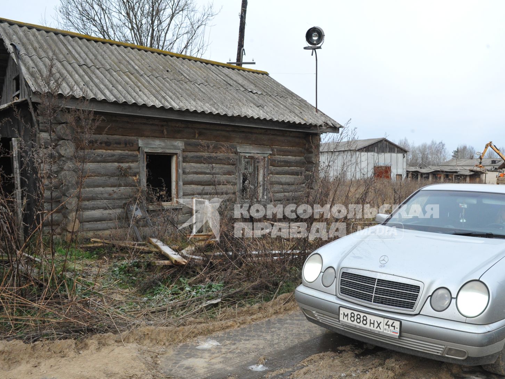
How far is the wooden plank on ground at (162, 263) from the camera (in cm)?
606.6
